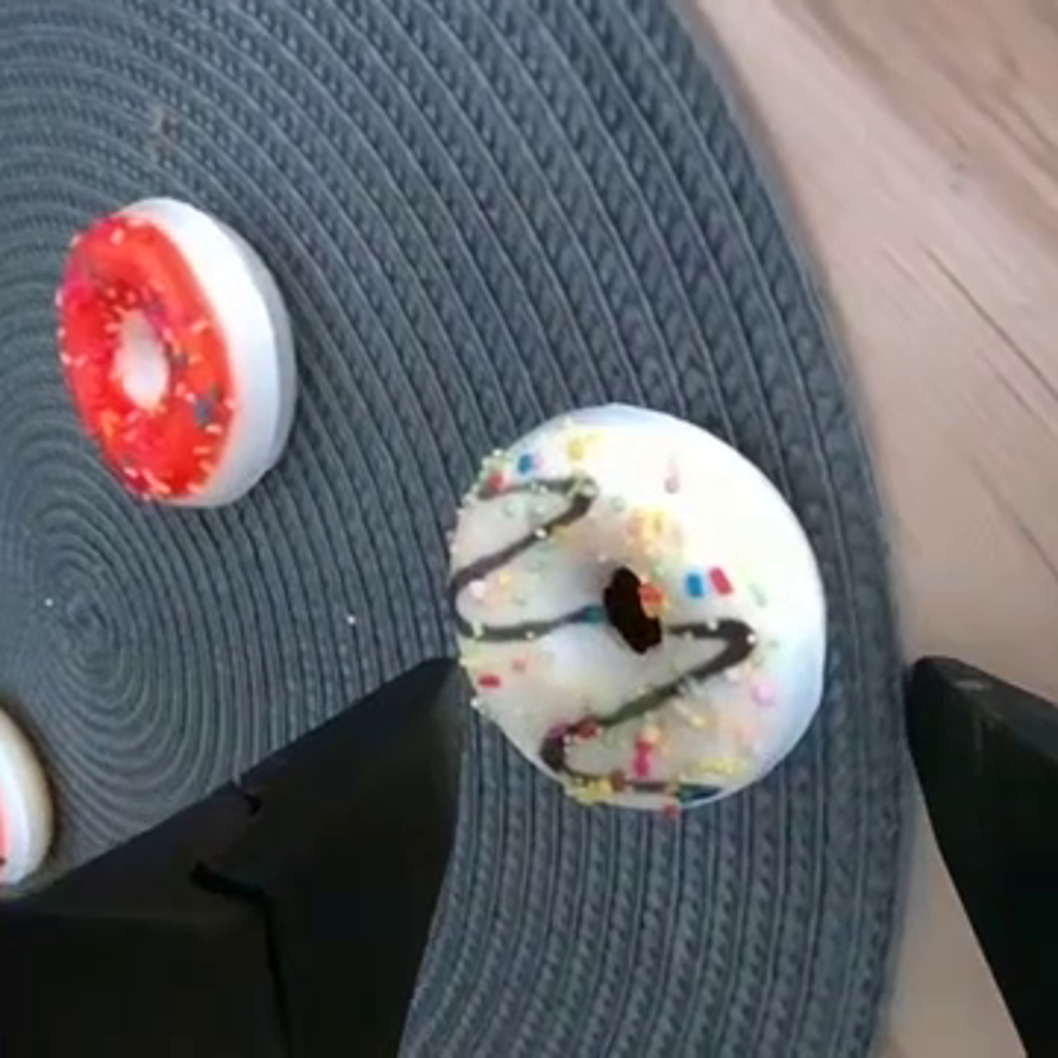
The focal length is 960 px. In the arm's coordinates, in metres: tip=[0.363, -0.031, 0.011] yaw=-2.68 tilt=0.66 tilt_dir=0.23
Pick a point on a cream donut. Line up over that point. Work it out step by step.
Cream donut: at (639, 606)
Spot straight below the gripper: (708, 698)
Error right in the picture ≈ -0.007 m
Error up in the picture ≈ 0.011 m
Picture right, in the arm's axes = (cos(yaw), sin(yaw)) = (cos(-2.68), sin(-2.68)) = (-0.895, -0.445)
Picture up, in the arm's axes = (-sin(yaw), cos(yaw)) = (0.445, -0.895)
Move = error right × picture right + error up × picture up = -0.007 × (-0.895, -0.445) + 0.011 × (0.445, -0.895) = (0.011, -0.007) m
New position = tip + move = (0.363, -0.031) + (0.011, -0.007) = (0.374, -0.038) m
Length of the move = √(0.011² + (-0.007)²) = 0.013 m
Lined up already (within 0.02 m)? 0.013 < 0.02, so yes
